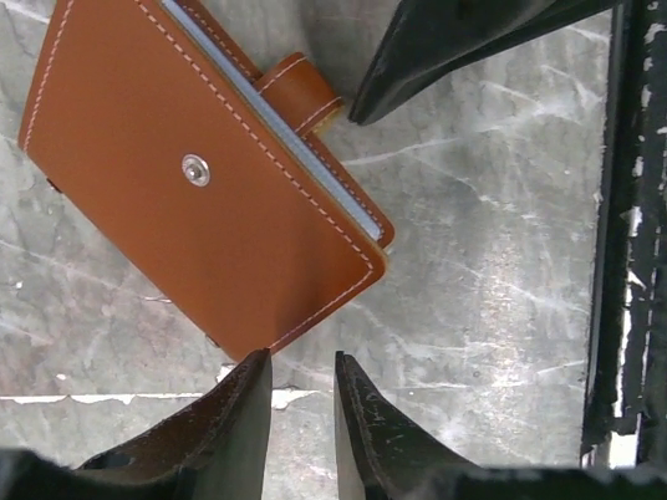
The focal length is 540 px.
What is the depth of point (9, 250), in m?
0.189
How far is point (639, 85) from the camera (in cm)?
17.6
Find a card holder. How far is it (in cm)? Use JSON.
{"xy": [166, 133], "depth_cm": 13.9}
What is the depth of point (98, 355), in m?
0.197
